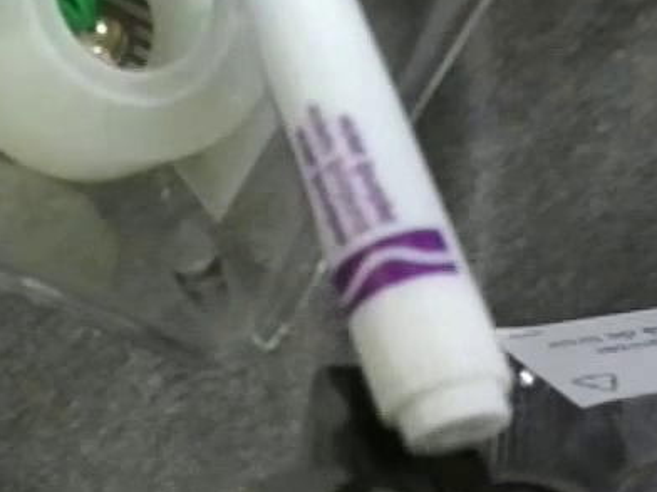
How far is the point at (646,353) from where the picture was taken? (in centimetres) around 24.9 centimetres
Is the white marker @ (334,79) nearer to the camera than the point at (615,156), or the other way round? the white marker @ (334,79)
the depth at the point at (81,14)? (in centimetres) around 19.3 centimetres
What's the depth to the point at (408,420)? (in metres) around 0.142 metres
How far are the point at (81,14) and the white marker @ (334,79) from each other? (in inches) around 2.2 inches
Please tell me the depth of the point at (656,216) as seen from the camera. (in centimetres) around 27.7 centimetres
